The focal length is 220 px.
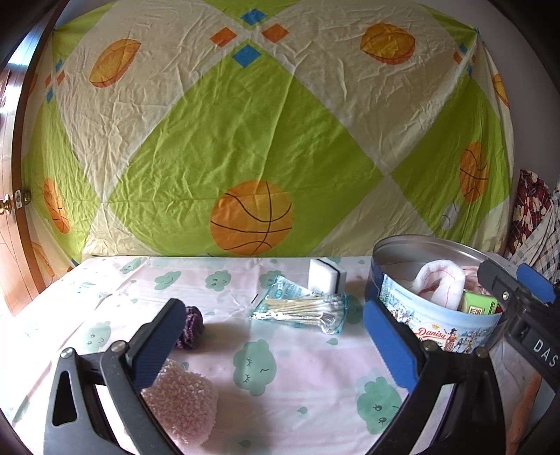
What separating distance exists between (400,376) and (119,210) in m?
0.477

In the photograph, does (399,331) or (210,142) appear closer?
(399,331)

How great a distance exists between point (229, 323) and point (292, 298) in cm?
8.8

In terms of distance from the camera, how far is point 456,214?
1.248 feet

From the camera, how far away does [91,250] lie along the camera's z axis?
0.407m

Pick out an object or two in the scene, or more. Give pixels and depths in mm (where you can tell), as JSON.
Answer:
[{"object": "green tissue pack", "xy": [478, 305]}, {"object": "wooden door", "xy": [11, 210]}, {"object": "purple scrunchie", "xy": [191, 326], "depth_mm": 201}, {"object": "white sponge", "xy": [327, 275], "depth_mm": 269}, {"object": "basketball-print sheet", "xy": [263, 140], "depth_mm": 312}, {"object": "round Danisa tin", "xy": [434, 315], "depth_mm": 160}]

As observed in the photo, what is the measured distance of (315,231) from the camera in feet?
1.315

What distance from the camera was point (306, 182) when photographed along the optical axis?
345 millimetres

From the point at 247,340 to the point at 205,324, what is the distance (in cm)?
6.1

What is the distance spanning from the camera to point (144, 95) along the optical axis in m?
0.269

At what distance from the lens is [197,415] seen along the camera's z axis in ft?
0.359

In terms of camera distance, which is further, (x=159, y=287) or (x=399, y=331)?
(x=159, y=287)

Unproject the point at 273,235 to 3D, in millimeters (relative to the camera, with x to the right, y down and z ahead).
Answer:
(-1, -7, 396)

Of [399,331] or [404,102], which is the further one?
[404,102]

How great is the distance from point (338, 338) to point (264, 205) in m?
0.237

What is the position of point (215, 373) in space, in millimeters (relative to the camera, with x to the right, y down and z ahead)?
(-57, 131, 175)

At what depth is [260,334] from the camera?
9.17 inches

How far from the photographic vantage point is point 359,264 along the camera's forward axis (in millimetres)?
392
